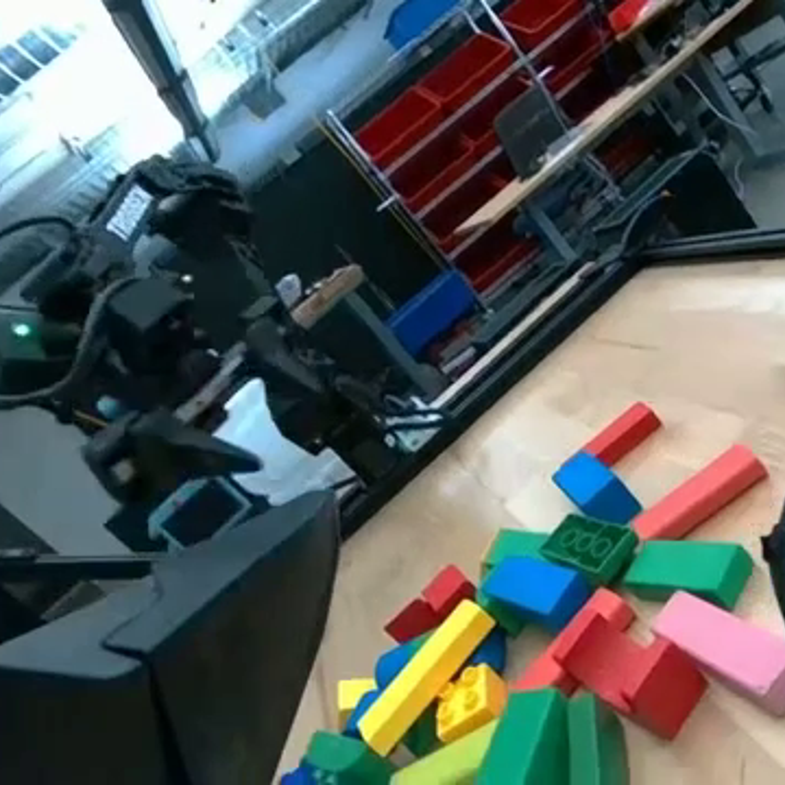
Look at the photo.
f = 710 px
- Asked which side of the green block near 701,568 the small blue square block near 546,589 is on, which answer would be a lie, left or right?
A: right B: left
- A
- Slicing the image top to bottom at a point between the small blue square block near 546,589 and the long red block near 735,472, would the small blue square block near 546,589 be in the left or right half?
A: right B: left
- B
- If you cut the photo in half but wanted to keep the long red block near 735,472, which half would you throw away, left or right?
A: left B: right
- A
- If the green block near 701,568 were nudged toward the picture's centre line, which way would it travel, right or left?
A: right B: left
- B
